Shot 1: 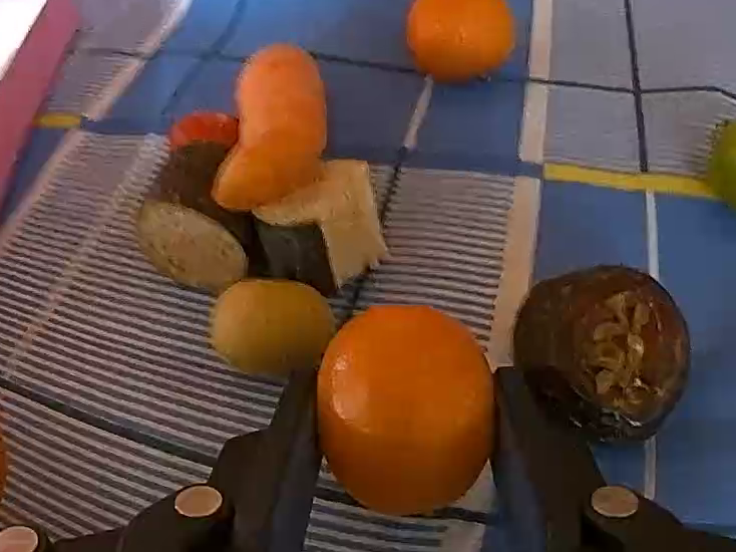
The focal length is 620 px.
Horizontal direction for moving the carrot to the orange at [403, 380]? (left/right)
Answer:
Right
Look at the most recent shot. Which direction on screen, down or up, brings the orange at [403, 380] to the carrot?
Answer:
Up
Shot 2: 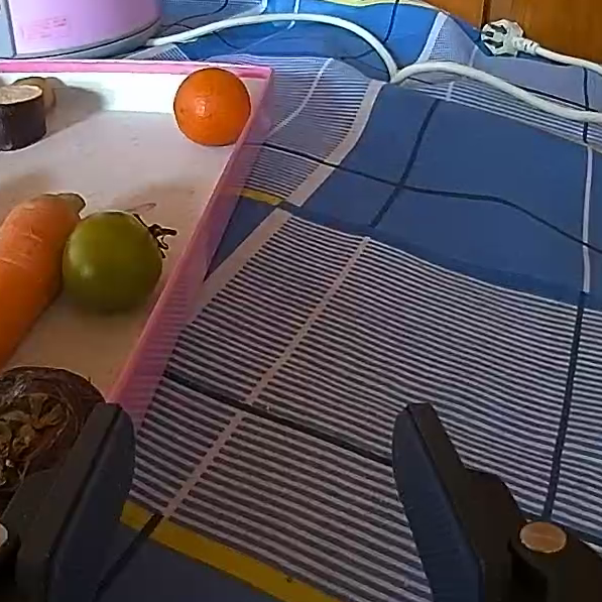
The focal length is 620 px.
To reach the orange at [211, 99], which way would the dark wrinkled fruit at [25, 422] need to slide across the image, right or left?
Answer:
Right
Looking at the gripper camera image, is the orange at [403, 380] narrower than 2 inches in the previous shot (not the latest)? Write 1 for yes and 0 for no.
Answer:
1
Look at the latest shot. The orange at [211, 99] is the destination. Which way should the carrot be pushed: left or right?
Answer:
Right
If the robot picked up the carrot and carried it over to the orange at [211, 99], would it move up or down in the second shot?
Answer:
Up
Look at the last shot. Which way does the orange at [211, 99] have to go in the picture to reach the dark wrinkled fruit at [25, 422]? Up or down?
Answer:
Down
